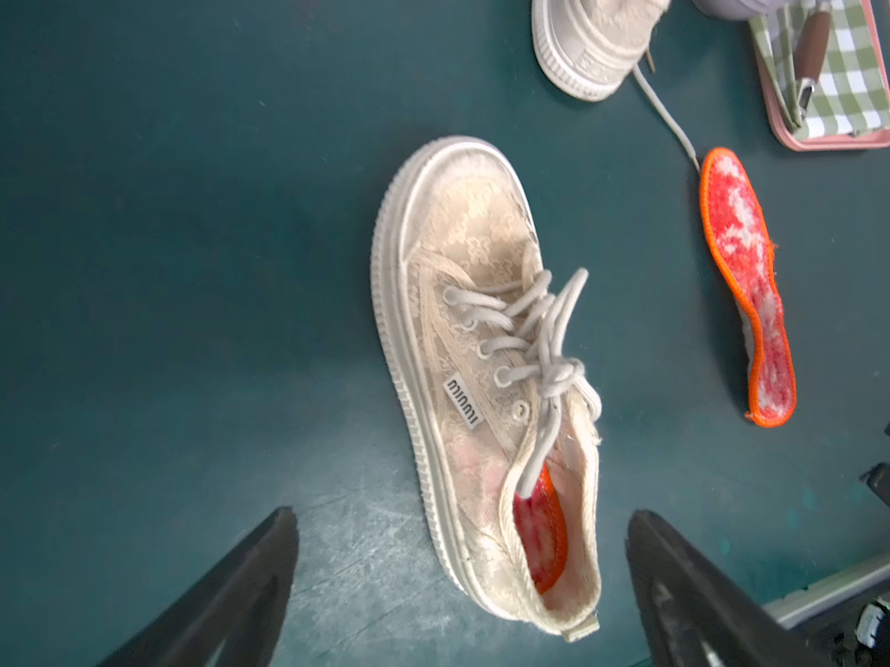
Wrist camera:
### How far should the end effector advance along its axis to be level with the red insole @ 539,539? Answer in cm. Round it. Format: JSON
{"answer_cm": 6}

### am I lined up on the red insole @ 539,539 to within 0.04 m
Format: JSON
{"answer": false}

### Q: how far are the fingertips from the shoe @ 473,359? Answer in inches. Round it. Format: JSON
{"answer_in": 3}

